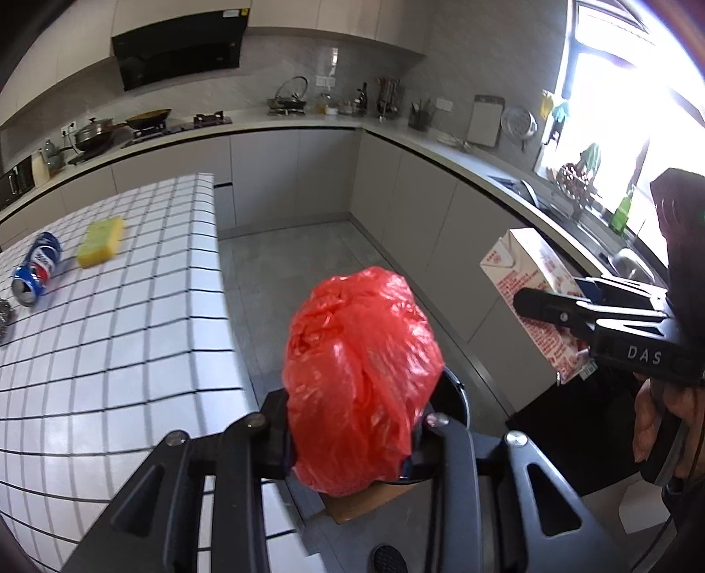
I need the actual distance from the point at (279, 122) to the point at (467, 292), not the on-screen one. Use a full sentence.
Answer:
The point at (279, 122) and the point at (467, 292) sit about 141.2 centimeters from each other.
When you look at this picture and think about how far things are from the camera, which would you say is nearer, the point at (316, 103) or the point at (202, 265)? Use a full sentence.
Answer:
Of the point at (316, 103) and the point at (202, 265), the shallower in depth is the point at (202, 265).
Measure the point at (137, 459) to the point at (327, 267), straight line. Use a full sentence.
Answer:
The point at (327, 267) lies at a distance from the point at (137, 459) of about 155.3 centimeters.
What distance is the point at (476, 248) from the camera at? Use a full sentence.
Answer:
The point at (476, 248) sits 104.5 centimeters from the camera.
